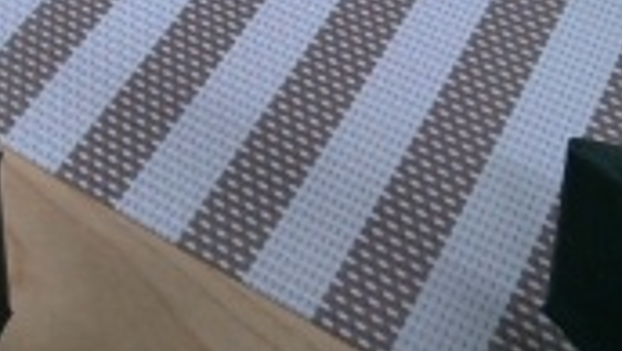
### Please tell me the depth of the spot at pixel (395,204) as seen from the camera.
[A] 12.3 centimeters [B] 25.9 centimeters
A

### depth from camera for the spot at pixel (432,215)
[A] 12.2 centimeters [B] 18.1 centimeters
A

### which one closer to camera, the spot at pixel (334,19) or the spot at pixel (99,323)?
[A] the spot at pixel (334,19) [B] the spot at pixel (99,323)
B

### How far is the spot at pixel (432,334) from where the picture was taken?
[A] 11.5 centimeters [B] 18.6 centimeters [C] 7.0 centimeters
A

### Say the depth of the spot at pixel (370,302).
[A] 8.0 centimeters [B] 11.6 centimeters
B

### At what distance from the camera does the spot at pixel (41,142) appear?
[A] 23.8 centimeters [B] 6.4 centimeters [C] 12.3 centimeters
C

